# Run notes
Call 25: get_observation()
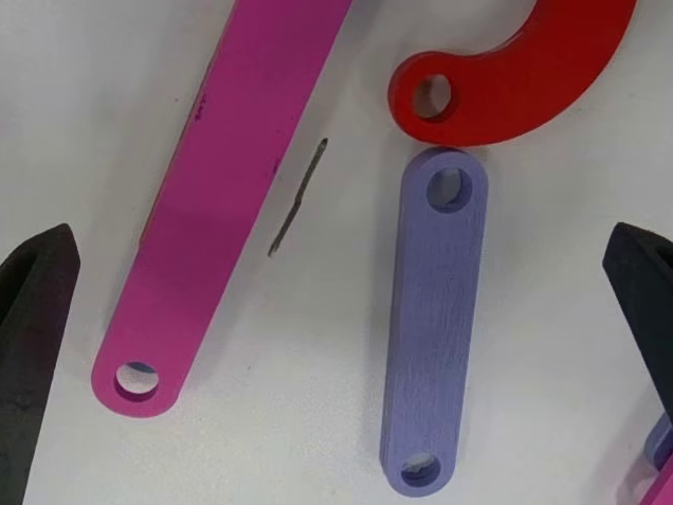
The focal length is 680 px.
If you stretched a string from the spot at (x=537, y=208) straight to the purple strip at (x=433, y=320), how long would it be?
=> distance from the spot at (x=537, y=208) to the purple strip at (x=433, y=320) is roughly 3.6 cm
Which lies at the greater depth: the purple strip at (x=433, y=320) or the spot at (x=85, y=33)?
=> Out of the purple strip at (x=433, y=320) and the spot at (x=85, y=33), the one further from the camera is the purple strip at (x=433, y=320).
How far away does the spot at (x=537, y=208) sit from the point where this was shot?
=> The distance between the lens and the spot at (x=537, y=208) is 16.2 cm.
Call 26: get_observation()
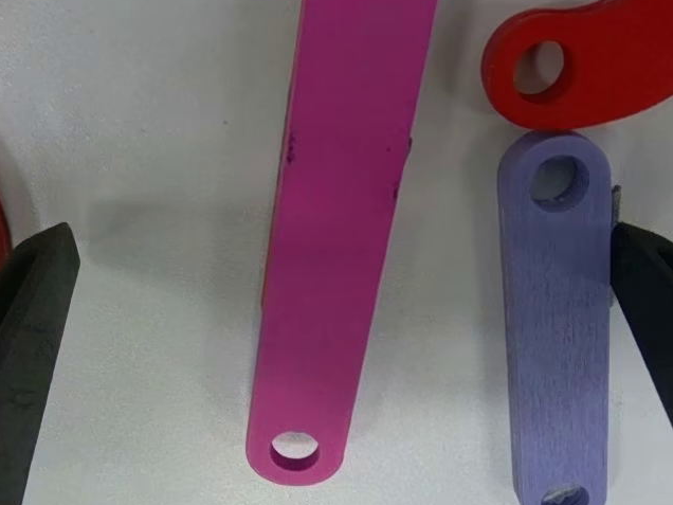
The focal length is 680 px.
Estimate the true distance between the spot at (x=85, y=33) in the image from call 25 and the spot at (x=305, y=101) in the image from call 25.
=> In the real scene, the spot at (x=85, y=33) in the image from call 25 and the spot at (x=305, y=101) in the image from call 25 are separated by 4.6 cm, point to point.
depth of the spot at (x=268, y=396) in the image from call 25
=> The camera sees the spot at (x=268, y=396) in the image from call 25 at a depth of 16.5 cm.
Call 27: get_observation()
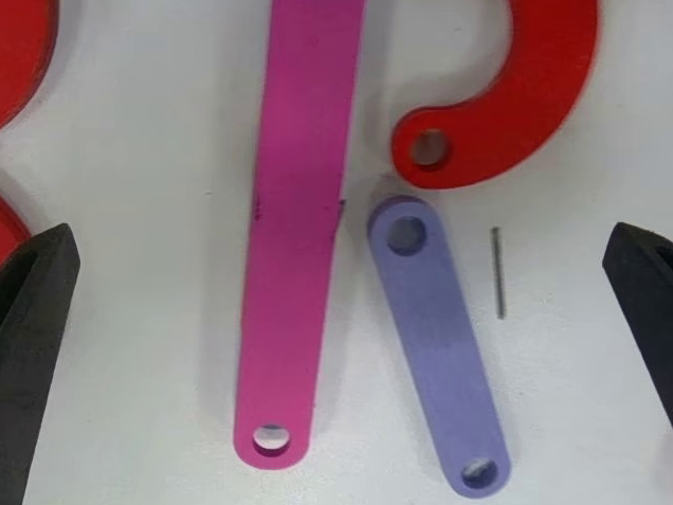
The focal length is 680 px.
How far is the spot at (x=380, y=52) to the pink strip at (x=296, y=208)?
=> The vector from the spot at (x=380, y=52) to the pink strip at (x=296, y=208) has a length of 4.0 cm.
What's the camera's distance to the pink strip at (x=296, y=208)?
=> The pink strip at (x=296, y=208) sits 15.8 cm from the camera.
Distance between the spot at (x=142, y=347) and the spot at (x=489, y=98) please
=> The distance separating the spot at (x=142, y=347) and the spot at (x=489, y=98) is roughly 10.5 cm.
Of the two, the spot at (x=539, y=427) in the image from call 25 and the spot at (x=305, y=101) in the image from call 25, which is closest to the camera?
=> Comparing the spot at (x=539, y=427) in the image from call 25 with the spot at (x=305, y=101) in the image from call 25, the nearer to the camera is the spot at (x=305, y=101) in the image from call 25.
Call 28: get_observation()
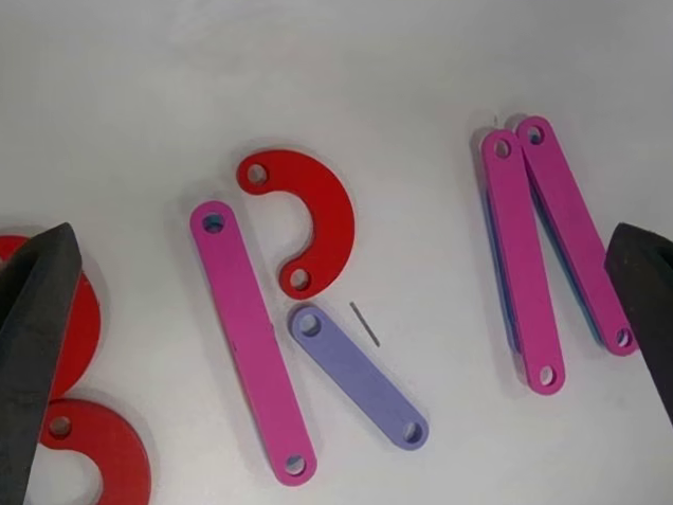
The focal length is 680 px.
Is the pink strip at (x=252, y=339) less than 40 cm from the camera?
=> Yes.
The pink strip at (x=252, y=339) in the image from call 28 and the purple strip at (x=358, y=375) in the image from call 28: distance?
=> The 3D distance between the pink strip at (x=252, y=339) in the image from call 28 and the purple strip at (x=358, y=375) in the image from call 28 comes to 5.4 cm.
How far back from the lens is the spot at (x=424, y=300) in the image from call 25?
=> Along the camera's viewing axis, the spot at (x=424, y=300) in the image from call 25 is 15.7 cm out.
